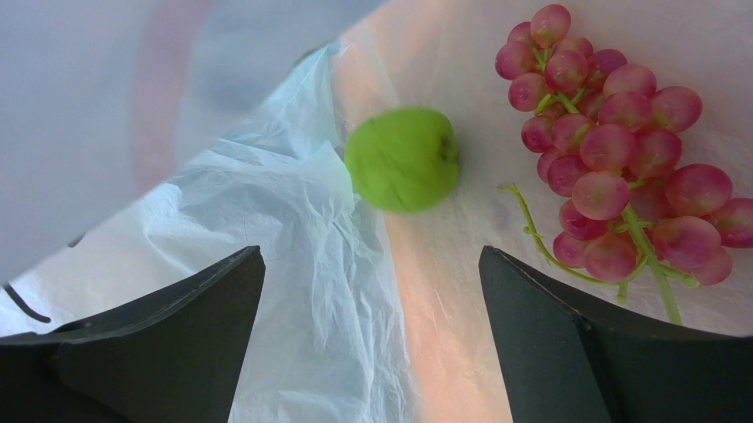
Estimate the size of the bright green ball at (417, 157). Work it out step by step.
Real size ≈ 6.9 cm
Opposite edges: (351, 177), (457, 146)
Size in pixels = √((457 - 351)² + (177 - 146)²) = 110 px
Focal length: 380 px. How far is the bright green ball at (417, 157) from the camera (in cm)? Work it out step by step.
Depth = focal length · real size / size in pixels = 380 · 6.9 / 110 = 23.8 cm
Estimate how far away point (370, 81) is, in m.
0.313
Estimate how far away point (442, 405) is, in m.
0.259
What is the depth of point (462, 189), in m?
0.244
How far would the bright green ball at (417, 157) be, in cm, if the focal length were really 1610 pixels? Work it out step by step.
Depth = focal length · real size / size in pixels = 1610 · 6.9 / 110 = 101.0 cm
